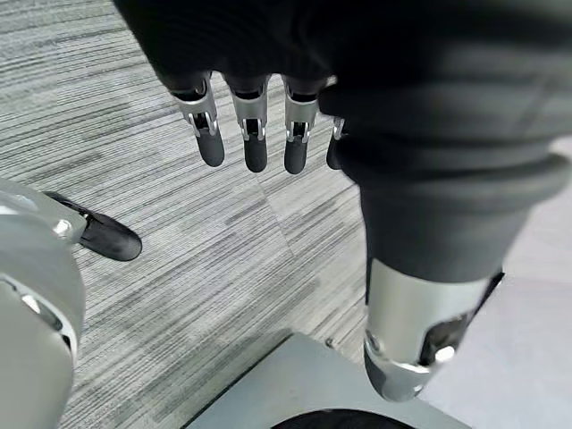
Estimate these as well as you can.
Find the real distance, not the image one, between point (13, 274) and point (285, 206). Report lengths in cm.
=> Somewhere around 58.0 centimeters.
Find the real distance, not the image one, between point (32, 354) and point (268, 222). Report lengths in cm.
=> Somewhere around 56.0 centimeters.
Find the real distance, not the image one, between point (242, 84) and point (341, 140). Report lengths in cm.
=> Somewhere around 8.4 centimeters.
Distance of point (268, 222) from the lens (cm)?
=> 67.5 centimeters, roughly.
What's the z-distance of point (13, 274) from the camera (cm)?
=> Estimated at 14.1 centimeters.
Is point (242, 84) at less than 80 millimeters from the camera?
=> no
